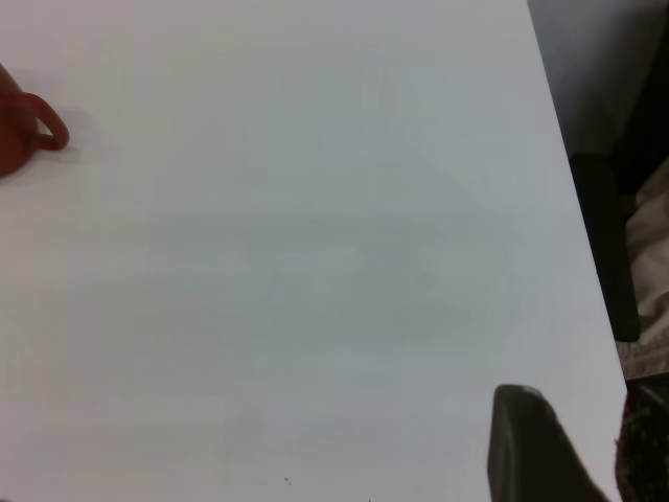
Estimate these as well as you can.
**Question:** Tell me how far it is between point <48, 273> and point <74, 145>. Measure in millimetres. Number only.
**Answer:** 129

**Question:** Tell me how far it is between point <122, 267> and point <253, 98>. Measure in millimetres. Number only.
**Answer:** 203

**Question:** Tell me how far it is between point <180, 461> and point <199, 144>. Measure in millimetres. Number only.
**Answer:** 278

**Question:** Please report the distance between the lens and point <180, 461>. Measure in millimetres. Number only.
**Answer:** 446

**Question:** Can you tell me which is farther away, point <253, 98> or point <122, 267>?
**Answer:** point <253, 98>

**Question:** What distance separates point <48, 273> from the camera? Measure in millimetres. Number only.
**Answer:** 516

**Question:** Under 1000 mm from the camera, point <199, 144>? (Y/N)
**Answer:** Y.

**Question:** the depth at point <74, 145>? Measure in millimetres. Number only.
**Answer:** 577

